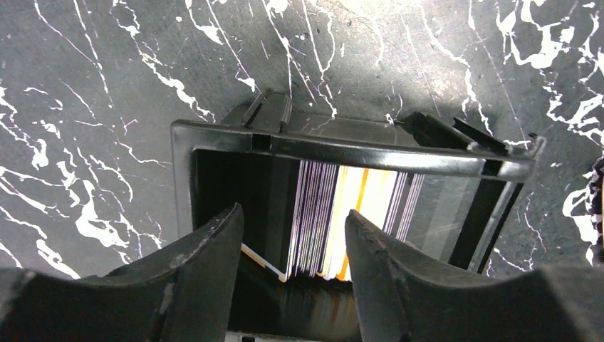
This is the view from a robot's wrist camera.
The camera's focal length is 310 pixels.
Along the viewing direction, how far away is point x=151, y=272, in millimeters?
70

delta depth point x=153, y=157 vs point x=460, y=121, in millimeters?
46

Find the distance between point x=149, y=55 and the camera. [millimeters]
178

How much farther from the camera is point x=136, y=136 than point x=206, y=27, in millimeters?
28

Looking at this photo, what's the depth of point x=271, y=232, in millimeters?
193

